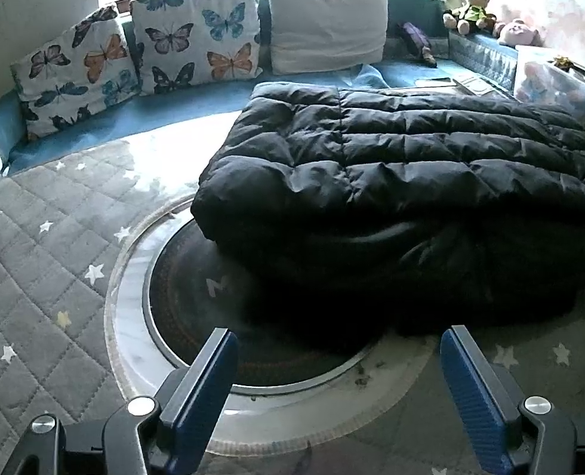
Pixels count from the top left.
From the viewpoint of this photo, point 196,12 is 133 centimeters away.
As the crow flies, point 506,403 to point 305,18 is 171 centimeters.
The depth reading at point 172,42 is 137 centimeters.
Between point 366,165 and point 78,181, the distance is 39 centimeters.
